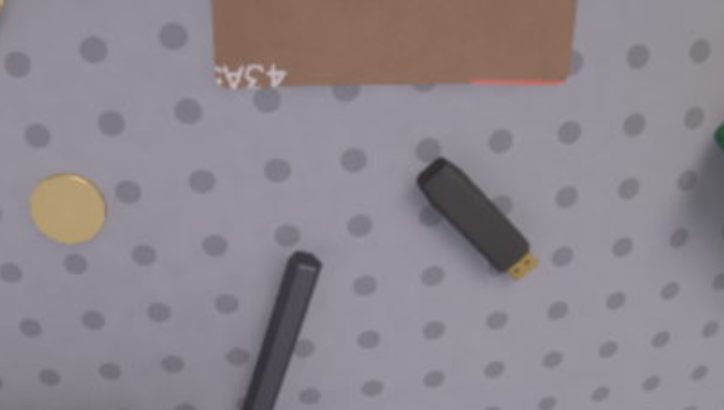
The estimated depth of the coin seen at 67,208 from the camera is nineteen centimetres.
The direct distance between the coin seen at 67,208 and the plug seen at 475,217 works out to ten centimetres.
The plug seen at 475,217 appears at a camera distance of twenty centimetres.
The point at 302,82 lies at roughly eighteen centimetres from the camera.
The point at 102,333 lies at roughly twenty-one centimetres from the camera.
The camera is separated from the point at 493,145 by twenty centimetres.
